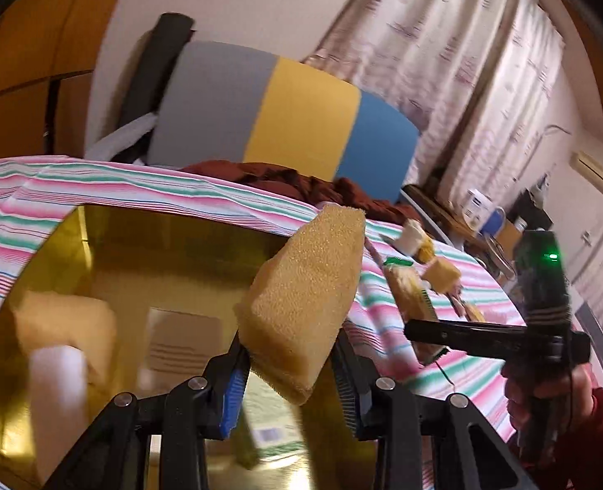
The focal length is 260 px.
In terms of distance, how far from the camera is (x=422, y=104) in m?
1.05

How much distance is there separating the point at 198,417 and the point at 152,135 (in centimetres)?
100.3

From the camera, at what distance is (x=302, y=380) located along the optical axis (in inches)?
3.16

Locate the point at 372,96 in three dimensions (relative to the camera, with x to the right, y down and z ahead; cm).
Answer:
(32.2, -67.2, 97.7)

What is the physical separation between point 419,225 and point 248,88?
29.71 inches

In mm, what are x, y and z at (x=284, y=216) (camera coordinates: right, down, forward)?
(-29, -48, 428)

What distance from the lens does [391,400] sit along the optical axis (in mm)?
64

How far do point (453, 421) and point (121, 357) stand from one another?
8.38 inches

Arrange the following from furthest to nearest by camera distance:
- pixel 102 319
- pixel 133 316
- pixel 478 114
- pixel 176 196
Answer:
pixel 478 114
pixel 176 196
pixel 133 316
pixel 102 319

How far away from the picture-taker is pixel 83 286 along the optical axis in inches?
6.93

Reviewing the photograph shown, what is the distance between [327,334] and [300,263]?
0.094ft

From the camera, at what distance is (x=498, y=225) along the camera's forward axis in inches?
70.79

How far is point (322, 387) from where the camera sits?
0.20 meters

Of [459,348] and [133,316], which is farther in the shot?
[133,316]

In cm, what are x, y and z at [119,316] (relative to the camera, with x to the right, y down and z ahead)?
(-15.9, 5.9, 17.5)

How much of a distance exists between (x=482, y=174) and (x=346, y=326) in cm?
161.9

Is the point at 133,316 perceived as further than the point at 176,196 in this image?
No

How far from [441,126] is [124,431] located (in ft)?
5.12

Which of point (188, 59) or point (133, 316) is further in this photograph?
point (188, 59)

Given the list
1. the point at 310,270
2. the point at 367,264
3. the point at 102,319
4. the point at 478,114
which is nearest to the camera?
the point at 310,270

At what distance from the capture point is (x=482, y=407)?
23.6 cm

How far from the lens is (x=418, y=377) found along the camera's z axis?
0.814ft

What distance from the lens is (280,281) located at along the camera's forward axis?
3.58 inches
